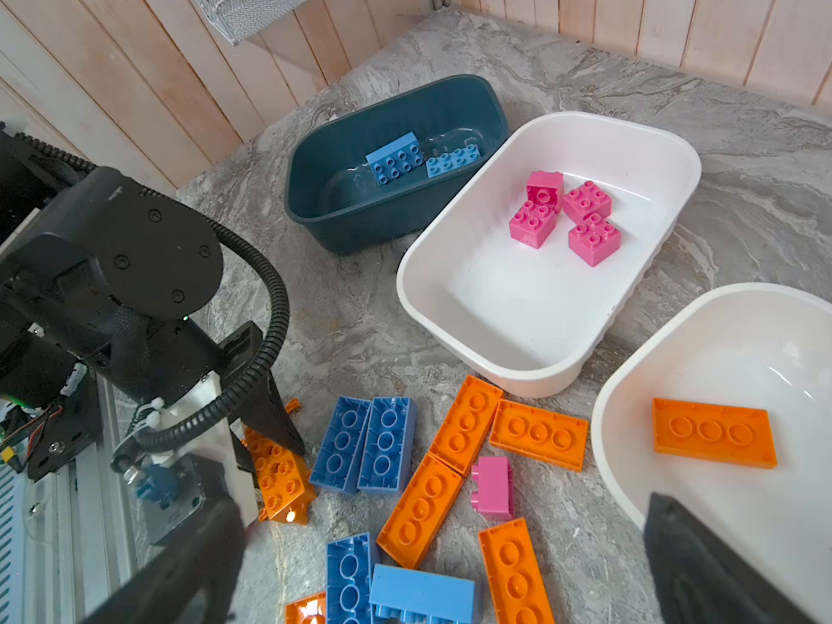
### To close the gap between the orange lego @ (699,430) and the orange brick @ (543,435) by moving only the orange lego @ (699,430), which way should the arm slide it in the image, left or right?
Left

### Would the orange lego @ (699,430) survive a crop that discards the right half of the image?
No

